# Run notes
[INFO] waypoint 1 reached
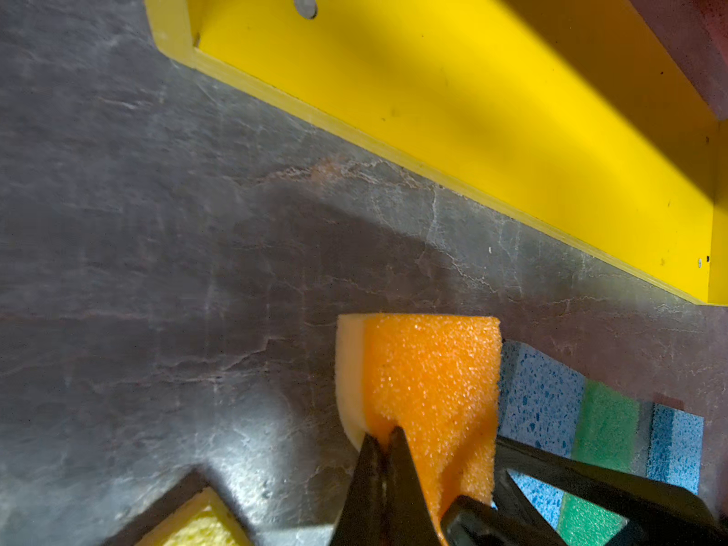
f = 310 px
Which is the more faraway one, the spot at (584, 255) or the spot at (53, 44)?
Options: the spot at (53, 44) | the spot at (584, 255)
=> the spot at (584, 255)
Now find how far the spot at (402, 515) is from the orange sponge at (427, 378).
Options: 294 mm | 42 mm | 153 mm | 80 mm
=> 42 mm
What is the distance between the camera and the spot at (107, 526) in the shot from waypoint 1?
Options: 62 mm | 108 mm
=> 108 mm
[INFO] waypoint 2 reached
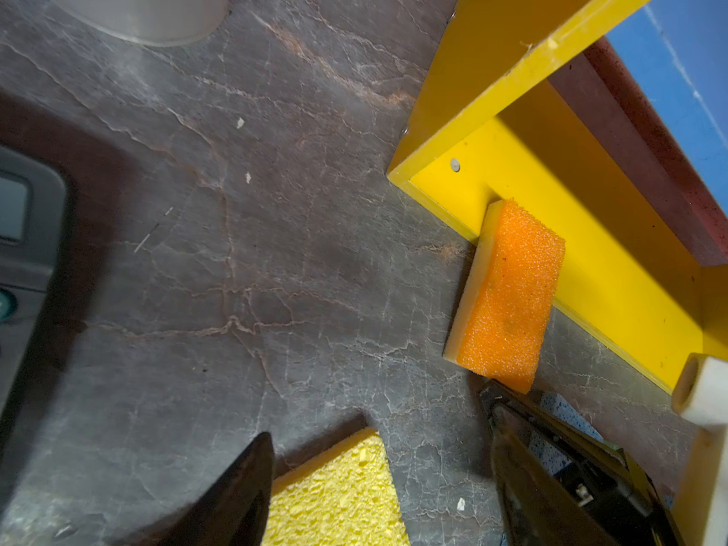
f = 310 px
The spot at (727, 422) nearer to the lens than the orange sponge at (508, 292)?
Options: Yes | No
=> Yes
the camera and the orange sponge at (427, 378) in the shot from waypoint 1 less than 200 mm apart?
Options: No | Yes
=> Yes
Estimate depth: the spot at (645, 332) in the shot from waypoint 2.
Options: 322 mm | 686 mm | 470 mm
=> 322 mm
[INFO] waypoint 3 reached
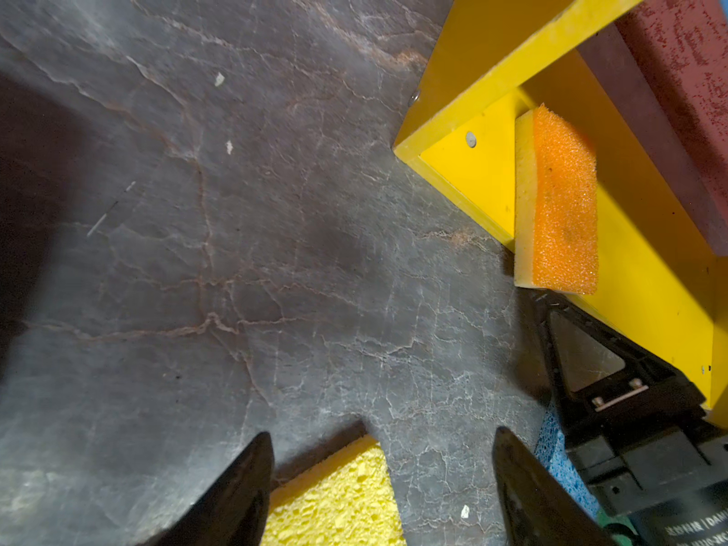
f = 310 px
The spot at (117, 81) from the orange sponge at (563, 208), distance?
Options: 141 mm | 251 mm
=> 251 mm
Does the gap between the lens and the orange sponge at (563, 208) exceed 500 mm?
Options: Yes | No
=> No
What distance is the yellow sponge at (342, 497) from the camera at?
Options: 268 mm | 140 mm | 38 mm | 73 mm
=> 140 mm
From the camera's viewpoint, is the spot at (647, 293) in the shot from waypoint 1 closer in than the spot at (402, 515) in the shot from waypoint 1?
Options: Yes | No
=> No
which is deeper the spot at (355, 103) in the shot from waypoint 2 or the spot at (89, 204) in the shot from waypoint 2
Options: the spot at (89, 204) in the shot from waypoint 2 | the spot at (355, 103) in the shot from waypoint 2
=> the spot at (355, 103) in the shot from waypoint 2
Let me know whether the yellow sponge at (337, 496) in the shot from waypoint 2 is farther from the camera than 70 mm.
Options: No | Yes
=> Yes
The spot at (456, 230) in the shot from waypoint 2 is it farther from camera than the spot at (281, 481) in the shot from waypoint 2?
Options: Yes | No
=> Yes
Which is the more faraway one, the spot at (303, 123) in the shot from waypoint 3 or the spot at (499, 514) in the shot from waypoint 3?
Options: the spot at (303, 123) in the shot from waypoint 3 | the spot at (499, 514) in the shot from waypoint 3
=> the spot at (499, 514) in the shot from waypoint 3
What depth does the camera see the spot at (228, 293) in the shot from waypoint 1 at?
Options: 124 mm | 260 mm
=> 124 mm
